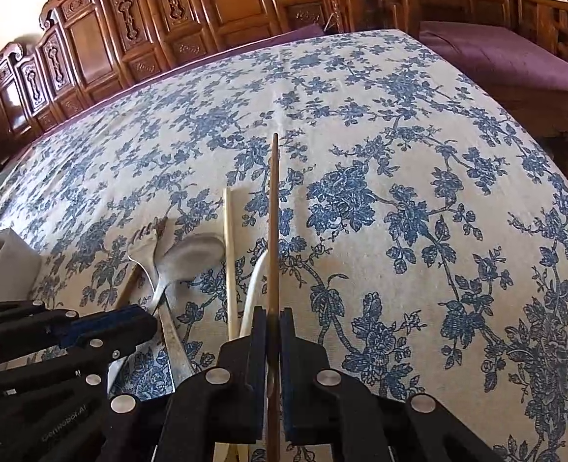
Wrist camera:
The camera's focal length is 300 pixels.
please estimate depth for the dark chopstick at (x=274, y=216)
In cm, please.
16.9
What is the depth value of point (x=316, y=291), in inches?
6.5
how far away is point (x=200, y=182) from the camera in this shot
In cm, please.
25.8
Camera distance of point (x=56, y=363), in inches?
3.8
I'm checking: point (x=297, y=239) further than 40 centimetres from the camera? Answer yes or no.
No.
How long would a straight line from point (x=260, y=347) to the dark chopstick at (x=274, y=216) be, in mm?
89
